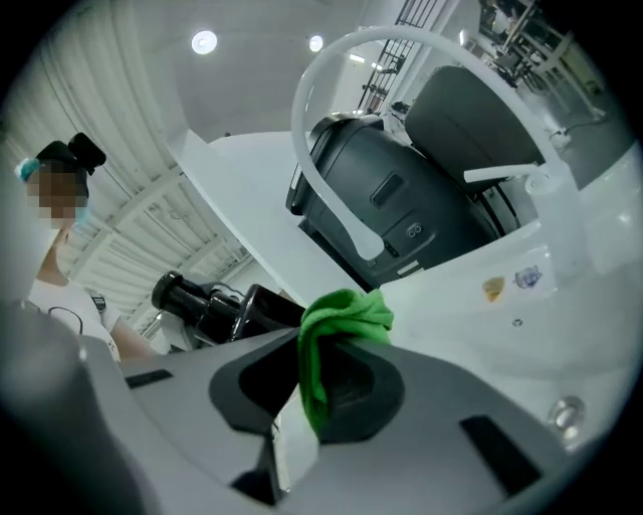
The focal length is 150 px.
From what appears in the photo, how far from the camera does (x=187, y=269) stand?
2.375 m

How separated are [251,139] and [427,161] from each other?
2.864 m

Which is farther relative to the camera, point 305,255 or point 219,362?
point 305,255

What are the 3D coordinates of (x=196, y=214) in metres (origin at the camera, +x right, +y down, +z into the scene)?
(-1.820, -0.643, 1.960)

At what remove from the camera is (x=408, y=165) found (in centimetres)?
38.6

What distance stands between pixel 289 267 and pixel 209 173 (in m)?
0.766

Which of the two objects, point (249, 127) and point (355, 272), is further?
point (249, 127)

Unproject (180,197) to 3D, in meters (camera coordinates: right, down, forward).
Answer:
(-1.756, -0.770, 1.533)

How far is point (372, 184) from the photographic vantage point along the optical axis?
461mm

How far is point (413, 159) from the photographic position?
15.35 inches

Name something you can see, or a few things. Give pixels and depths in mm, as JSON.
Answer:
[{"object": "green cloth", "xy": [344, 315], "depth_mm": 90}]

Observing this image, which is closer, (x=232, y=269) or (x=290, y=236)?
(x=290, y=236)

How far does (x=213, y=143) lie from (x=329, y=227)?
9.395 ft

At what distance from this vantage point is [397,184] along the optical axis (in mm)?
417

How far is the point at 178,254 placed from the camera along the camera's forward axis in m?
2.177

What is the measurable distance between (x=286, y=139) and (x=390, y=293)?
2.991 metres

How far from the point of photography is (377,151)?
16.16 inches

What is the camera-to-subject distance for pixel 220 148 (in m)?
1.946
